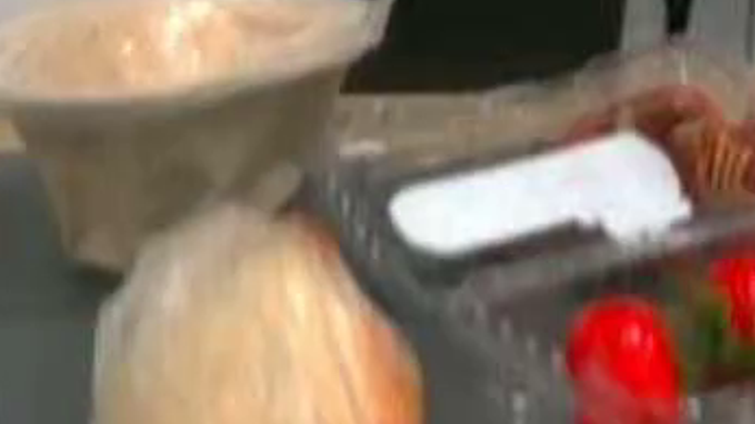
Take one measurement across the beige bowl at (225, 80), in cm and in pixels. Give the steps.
True size ≈ 15.3 cm
Opposite edges: (32, 158), (385, 16)
Apparent size = √((385 − 32)² + (158 − 16)²) = 380 px
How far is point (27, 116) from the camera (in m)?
0.348
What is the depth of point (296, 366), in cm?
22.7
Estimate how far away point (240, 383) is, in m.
0.221
